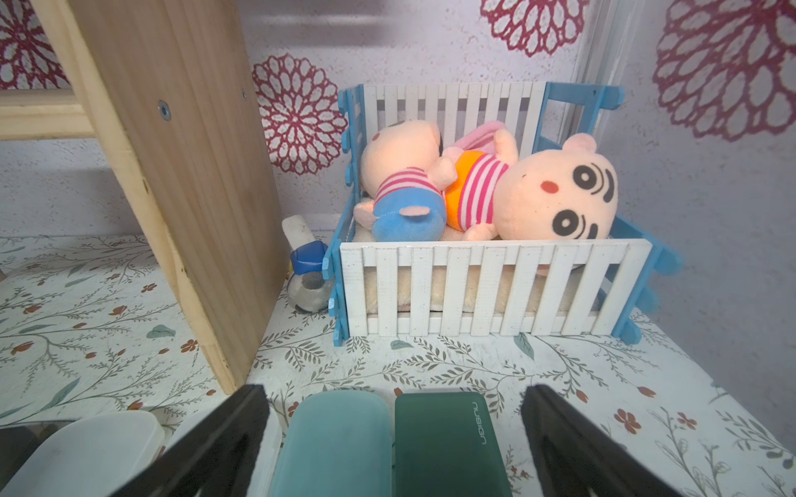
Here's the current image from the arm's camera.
In the end effector frame, the vertical misalignment between the approach axis and the dark green case at pixel 449,459 is 107 millimeters down.
Measured from the camera, the dark green case at pixel 449,459 is 177 millimeters away.
The off-center distance of the dark green case at pixel 449,459 from the gripper centerline is 34 millimeters right.
